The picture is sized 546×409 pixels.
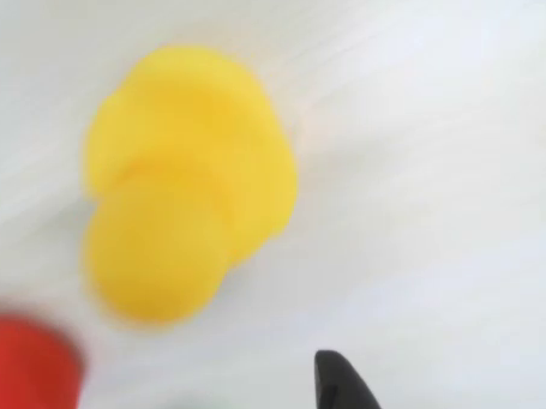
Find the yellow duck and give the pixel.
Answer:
(185, 181)

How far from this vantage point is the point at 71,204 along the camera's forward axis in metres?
0.175

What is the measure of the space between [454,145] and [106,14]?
13.9cm

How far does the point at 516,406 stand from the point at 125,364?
0.570 ft

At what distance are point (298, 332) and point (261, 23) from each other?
12.5 centimetres

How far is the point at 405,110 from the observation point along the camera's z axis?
164 millimetres

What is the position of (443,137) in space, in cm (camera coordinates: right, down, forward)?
(6.3, -2.5, 16.6)

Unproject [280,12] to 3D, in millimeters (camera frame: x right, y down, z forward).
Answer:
(2, -68, 156)

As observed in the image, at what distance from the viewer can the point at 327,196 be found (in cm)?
17.1

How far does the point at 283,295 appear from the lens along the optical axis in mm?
178

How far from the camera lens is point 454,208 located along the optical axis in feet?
0.560

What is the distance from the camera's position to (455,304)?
0.175m

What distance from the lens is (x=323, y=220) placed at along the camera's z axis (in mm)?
171

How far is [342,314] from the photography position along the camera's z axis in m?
0.176

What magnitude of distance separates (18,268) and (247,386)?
11.9 centimetres
